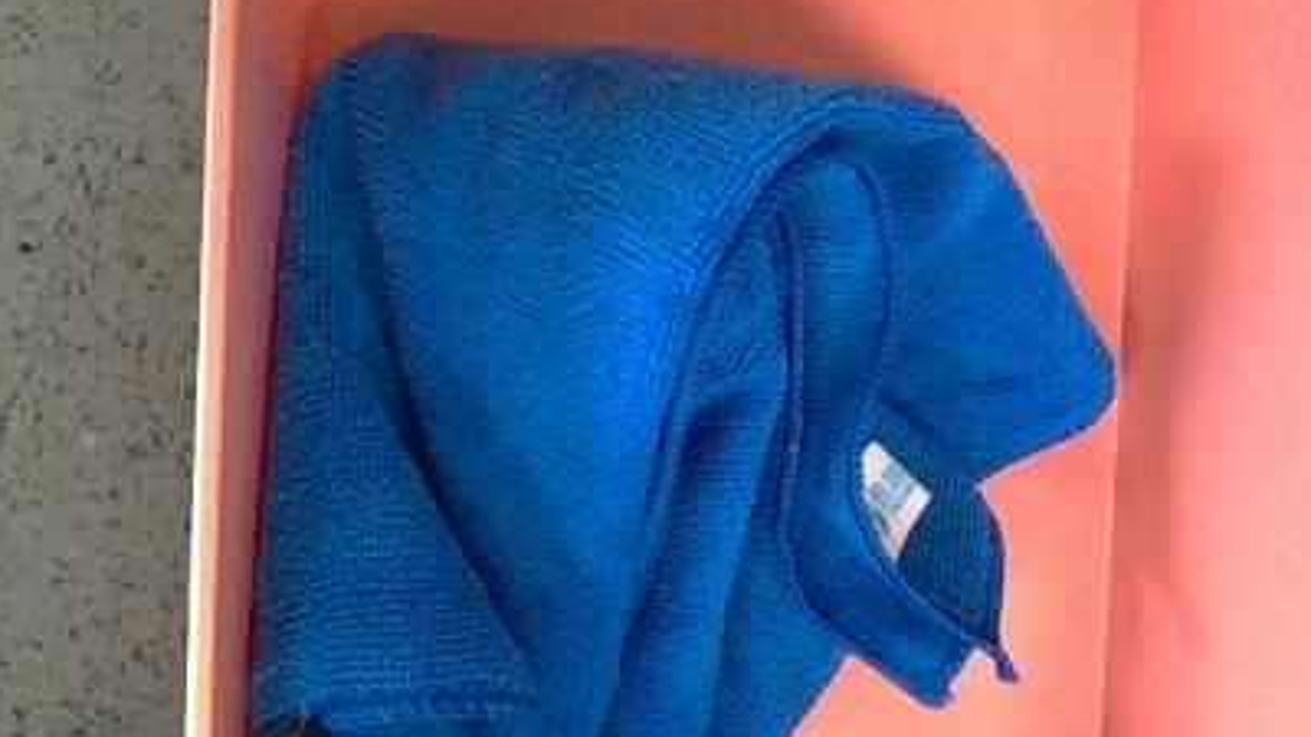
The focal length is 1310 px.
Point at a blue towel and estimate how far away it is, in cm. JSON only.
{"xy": [637, 470], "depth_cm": 26.1}
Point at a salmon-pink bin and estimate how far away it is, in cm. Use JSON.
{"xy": [1273, 322], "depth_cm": 29.9}
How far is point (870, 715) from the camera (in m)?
0.35
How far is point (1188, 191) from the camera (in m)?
0.33
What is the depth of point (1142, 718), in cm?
34.4
